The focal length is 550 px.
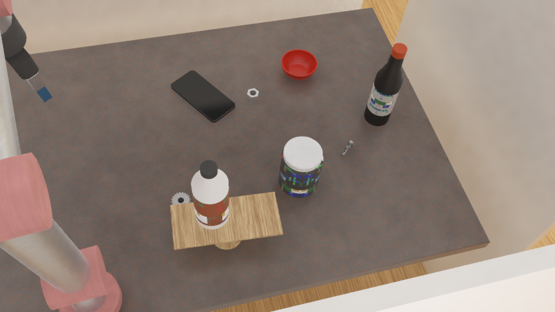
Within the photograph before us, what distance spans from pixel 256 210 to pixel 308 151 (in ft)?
0.527

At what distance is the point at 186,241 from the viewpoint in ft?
3.401

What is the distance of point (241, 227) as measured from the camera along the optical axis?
1.060 metres

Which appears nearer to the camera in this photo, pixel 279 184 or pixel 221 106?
pixel 279 184

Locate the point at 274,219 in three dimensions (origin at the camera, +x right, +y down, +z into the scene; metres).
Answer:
(-0.005, 0.124, 1.074)

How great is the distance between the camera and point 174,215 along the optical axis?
41.95 inches

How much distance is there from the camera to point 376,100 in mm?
1242

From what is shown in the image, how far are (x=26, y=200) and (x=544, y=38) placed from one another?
3.133ft

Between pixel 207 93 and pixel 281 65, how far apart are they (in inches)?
7.66

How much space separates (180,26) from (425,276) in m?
1.216

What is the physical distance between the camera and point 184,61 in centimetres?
138.3

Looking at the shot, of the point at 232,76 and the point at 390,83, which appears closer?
the point at 390,83

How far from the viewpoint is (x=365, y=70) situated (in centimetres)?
140.5

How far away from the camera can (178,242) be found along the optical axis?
1.034m

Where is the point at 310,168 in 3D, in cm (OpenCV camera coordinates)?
(6.6, 2.5, 109.6)

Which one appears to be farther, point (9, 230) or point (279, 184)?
point (279, 184)

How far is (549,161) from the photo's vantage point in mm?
1107
